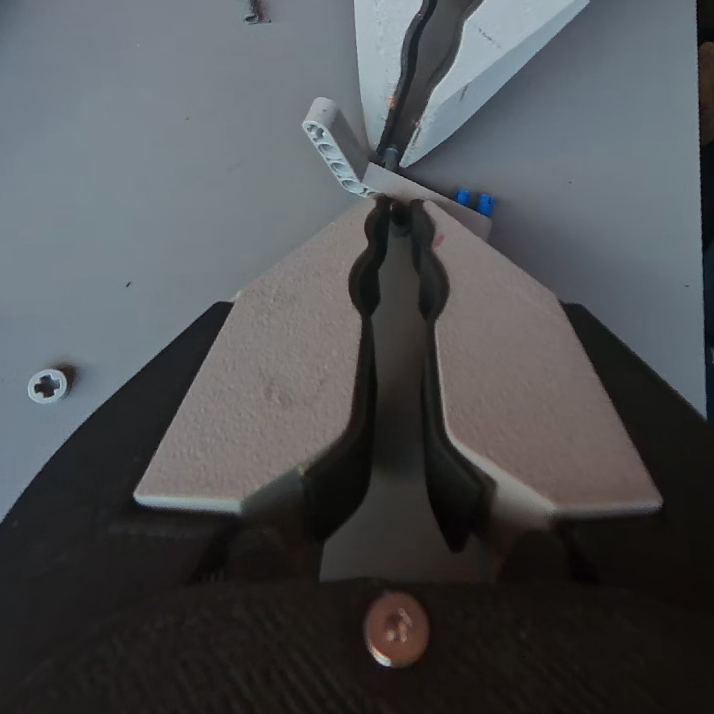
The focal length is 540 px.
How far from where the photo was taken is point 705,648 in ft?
0.174

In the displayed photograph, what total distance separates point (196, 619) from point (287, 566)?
0.010 metres

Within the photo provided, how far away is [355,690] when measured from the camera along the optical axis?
5.3 cm

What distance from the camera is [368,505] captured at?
0.147 m

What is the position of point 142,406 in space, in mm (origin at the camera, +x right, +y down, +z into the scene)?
(-30, 6, 82)

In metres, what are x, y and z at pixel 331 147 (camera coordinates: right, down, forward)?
(-0.006, -0.055, 0.132)

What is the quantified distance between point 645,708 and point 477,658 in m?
0.014

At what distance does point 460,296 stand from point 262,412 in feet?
0.131

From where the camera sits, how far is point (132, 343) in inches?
5.38

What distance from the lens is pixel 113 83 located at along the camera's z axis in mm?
138

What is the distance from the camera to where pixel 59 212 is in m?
0.134

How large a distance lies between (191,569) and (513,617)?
3.4cm

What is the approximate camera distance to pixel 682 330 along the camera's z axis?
0.577 feet

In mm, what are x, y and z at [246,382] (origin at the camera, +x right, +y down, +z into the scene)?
(-16, 3, 84)

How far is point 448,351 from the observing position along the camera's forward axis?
0.283ft

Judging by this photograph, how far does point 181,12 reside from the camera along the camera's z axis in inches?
5.65
